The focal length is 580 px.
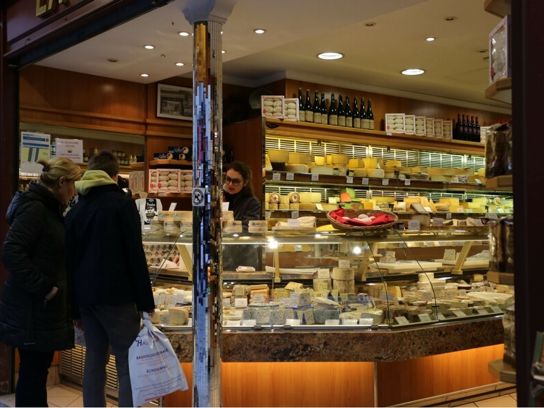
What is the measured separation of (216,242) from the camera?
3.74 m

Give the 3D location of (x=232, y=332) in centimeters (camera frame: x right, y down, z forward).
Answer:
(-26, 83, 376)

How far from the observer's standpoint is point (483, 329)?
4.08 m

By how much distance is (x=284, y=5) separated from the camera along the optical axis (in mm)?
4074

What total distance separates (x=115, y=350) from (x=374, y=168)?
215 inches

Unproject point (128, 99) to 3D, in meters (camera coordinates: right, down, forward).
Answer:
(-1.67, -1.21, 6.75)

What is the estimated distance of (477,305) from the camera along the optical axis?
13.9 feet

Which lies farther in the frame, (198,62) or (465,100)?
(465,100)

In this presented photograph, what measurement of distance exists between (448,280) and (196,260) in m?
2.19

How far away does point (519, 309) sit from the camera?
201cm

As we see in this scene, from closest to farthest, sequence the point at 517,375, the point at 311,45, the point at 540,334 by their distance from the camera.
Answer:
the point at 540,334
the point at 517,375
the point at 311,45

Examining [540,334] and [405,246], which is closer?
[540,334]

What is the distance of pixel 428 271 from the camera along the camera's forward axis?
4596mm

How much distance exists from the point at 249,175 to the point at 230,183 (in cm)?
18

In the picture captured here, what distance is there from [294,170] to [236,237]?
332cm

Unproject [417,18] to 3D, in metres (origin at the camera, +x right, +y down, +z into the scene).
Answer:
(1.45, -1.85, 5.79)

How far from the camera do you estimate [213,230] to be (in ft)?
12.3

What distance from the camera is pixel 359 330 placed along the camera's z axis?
145 inches

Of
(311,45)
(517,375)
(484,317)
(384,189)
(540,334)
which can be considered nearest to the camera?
(540,334)

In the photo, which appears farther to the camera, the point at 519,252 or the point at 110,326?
the point at 110,326

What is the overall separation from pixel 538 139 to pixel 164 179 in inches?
208

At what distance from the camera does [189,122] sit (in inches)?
289

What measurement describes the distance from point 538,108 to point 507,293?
310cm
